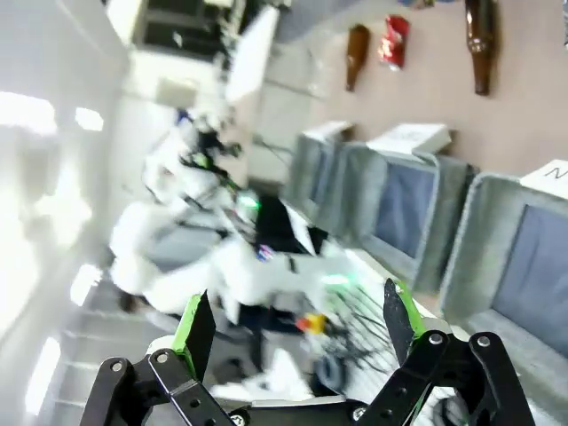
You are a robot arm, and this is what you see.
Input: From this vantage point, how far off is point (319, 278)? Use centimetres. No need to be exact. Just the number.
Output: 99
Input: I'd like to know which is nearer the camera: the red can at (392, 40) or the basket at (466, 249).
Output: basket
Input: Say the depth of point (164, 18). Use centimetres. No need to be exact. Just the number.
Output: 429
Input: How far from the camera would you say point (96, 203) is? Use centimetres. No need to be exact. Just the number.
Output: 437
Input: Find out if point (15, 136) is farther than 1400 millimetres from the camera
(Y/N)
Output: Y.
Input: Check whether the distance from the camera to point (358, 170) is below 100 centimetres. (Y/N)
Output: Y.
